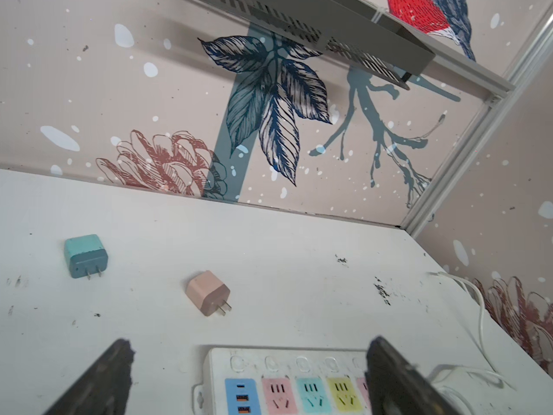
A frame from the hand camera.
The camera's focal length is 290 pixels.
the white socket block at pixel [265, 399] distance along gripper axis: 0.113 m
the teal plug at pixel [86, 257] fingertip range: 0.338 m
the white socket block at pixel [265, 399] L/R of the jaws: right
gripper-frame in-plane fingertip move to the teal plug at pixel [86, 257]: left: 0.197 m, down: 0.151 m
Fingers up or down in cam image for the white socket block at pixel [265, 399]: down
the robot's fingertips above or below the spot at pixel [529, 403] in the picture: above
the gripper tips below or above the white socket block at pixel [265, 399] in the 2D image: above
